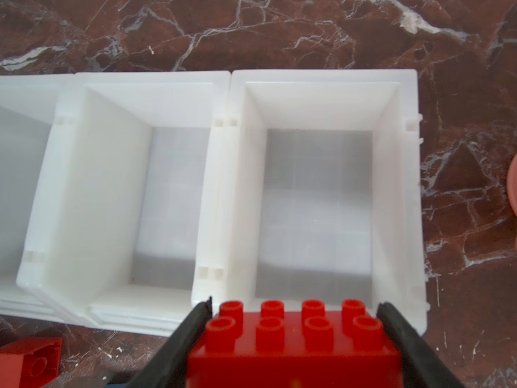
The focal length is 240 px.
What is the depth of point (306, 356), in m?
0.062
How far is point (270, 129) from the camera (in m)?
0.231
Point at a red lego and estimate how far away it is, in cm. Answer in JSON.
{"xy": [315, 347], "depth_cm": 6.6}
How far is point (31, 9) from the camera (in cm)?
30.3
